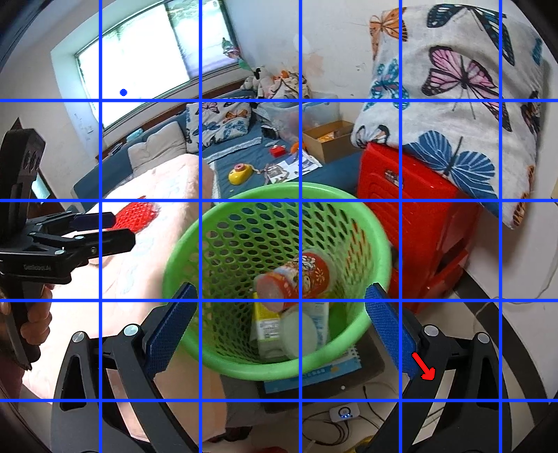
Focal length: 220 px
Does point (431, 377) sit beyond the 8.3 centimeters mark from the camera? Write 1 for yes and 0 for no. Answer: 0
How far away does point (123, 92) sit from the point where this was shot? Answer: 177.6 centimeters
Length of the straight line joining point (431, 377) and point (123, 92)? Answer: 318.9 centimeters
